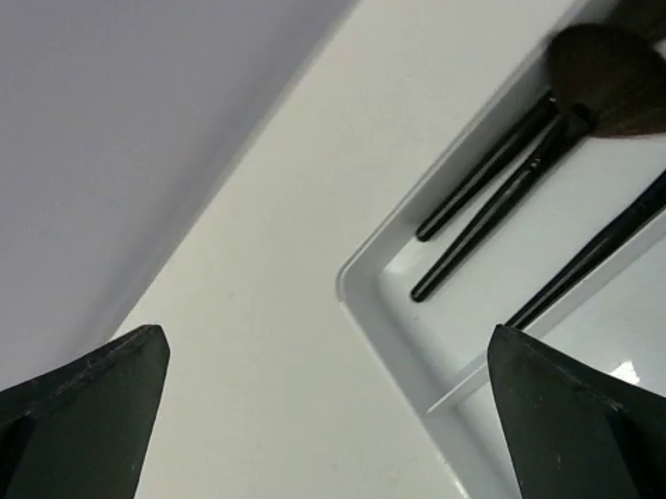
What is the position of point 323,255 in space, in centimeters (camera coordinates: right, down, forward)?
(-0.7, 0.5, 42.1)

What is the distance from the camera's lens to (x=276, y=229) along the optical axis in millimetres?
458

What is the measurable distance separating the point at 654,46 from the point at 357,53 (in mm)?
203

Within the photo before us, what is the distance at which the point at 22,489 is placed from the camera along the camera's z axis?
8.0cm

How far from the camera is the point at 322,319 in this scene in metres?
0.416

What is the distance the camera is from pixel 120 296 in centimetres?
62.7

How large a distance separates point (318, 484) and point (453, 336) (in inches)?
6.44

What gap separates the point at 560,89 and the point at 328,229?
0.192 metres

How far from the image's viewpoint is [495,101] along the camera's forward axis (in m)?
0.297

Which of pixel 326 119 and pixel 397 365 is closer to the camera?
pixel 397 365

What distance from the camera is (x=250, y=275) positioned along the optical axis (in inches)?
18.72

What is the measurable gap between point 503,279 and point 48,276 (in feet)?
1.471

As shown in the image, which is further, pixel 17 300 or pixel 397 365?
pixel 17 300

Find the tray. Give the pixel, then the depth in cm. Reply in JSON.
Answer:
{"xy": [388, 326], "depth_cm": 36.0}

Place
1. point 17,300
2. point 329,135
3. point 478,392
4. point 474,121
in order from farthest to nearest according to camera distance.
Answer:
point 17,300 > point 329,135 > point 478,392 > point 474,121

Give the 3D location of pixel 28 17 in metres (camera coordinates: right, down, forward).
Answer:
(-0.193, -0.147, 0.344)

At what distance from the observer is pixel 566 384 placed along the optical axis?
0.099 meters

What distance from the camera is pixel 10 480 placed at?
0.078 meters
